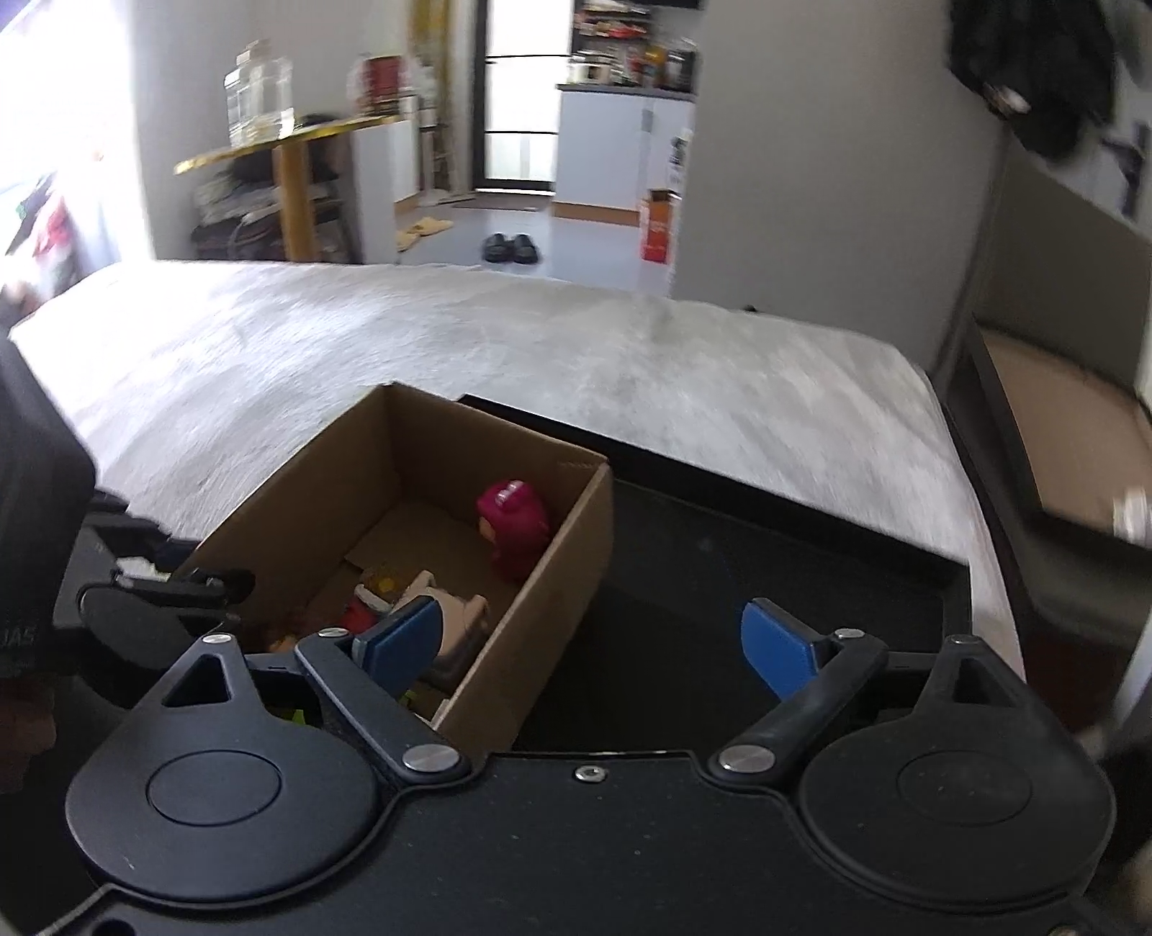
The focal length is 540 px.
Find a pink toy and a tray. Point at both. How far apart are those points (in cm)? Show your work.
Pink toy: pixel (513, 518), depth ≈ 25.2 cm
Tray: pixel (654, 671), depth ≈ 25.4 cm
Offset in the image plane ≈ 10.3 cm
Depth offset = 25.4 - 25.2 = 0.2 cm
Straight-line distance = sqrt(offset in the image plane^2 + depth offset^2) = sqrt(10.3^2 + 0.2^2) = 10.3 cm
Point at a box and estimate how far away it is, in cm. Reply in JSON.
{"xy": [389, 482], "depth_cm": 30.3}
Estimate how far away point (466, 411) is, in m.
0.260
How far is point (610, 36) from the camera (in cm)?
194.1
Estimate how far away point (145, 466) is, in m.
0.335
